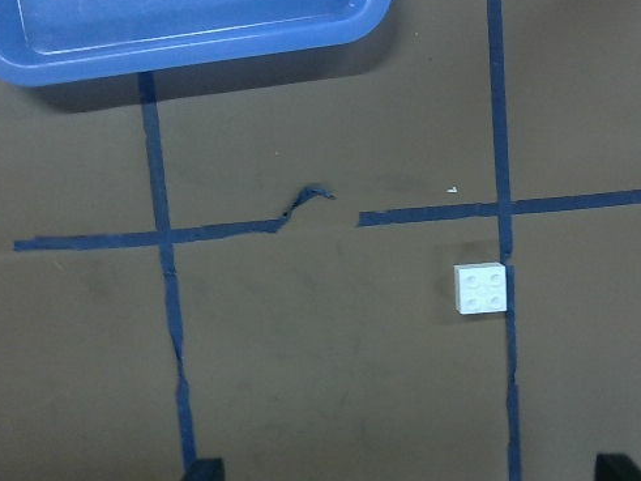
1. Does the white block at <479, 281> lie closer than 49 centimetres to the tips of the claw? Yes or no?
Yes.
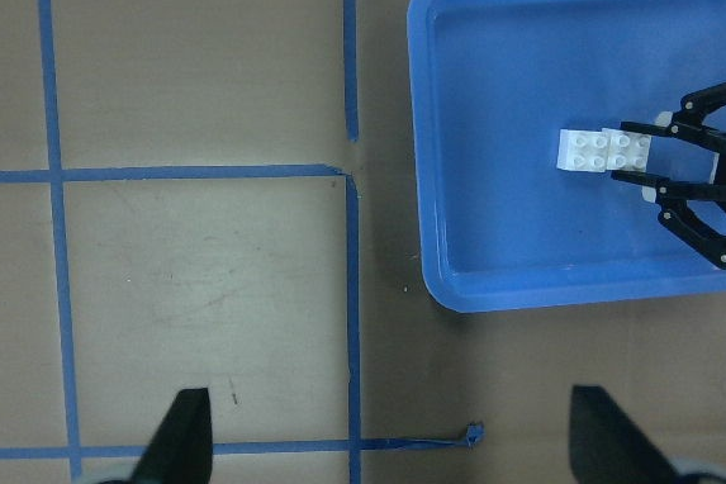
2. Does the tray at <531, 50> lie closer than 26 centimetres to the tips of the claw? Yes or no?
No.
